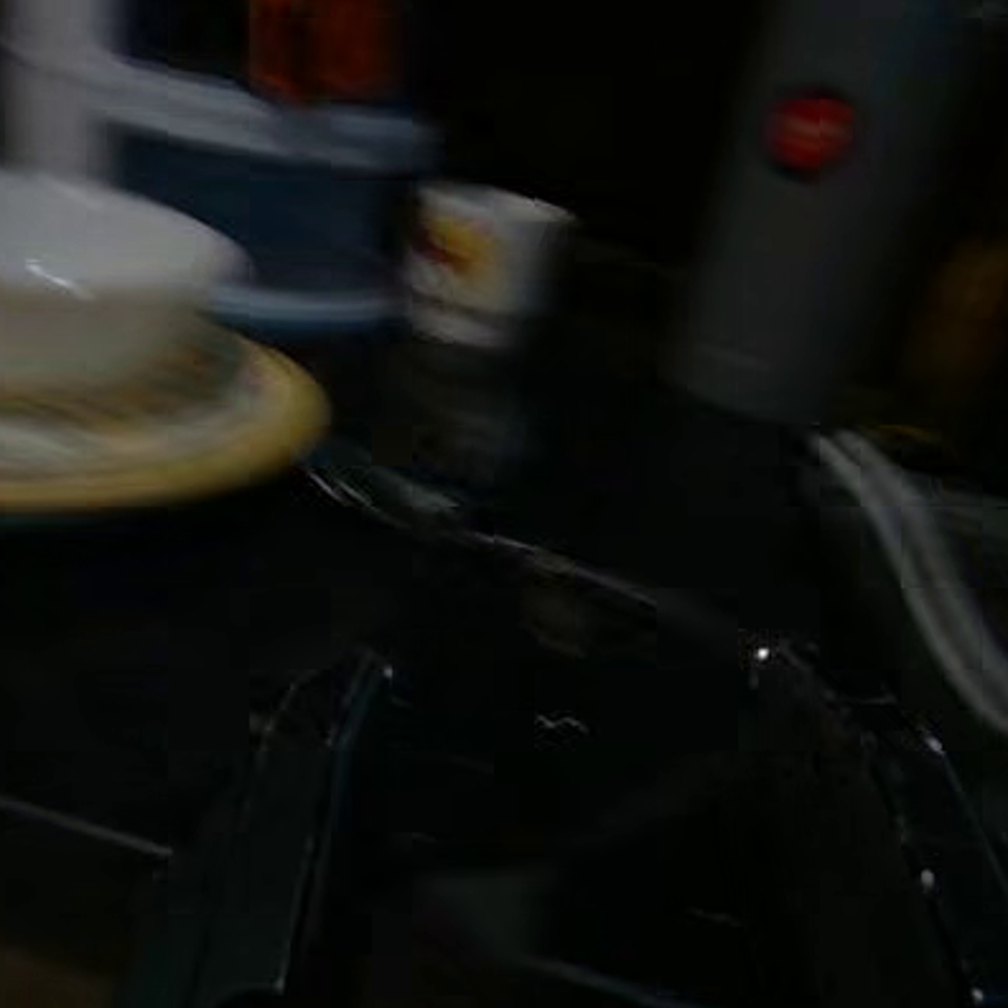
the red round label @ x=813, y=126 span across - 4.3cm.
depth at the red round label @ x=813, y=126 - 53.4cm.
